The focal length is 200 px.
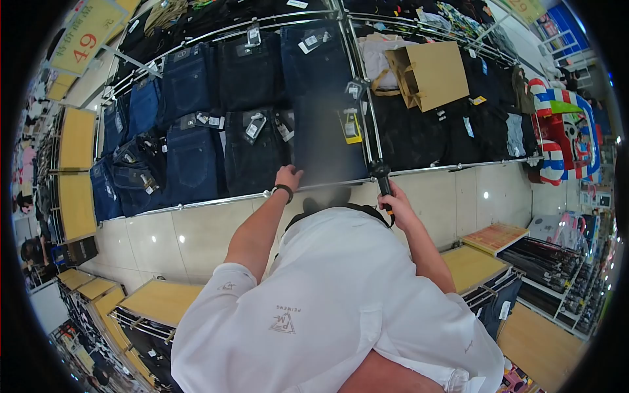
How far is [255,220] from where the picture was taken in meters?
0.438

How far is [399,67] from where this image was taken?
0.645 m

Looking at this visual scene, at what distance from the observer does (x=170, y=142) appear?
25.39 inches

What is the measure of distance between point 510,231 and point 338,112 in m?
2.027

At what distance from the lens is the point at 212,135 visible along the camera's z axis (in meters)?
0.672

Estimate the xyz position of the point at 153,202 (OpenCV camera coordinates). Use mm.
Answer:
(-721, 48, 636)

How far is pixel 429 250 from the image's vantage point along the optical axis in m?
0.432

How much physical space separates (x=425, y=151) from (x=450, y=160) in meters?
0.161

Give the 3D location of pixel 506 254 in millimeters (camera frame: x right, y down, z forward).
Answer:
(1494, 512, 1054)

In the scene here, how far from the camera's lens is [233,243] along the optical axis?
1.228 feet

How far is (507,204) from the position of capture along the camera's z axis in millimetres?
1815

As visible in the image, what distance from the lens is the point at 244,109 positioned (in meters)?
0.682

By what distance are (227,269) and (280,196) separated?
0.967ft

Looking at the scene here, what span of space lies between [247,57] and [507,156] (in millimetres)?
1415

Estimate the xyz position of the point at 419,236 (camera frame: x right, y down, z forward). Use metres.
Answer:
(0.245, 0.114, 0.457)

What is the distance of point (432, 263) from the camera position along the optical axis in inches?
16.13

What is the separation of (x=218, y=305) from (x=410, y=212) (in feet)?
1.526

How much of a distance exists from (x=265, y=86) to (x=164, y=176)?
0.573 m
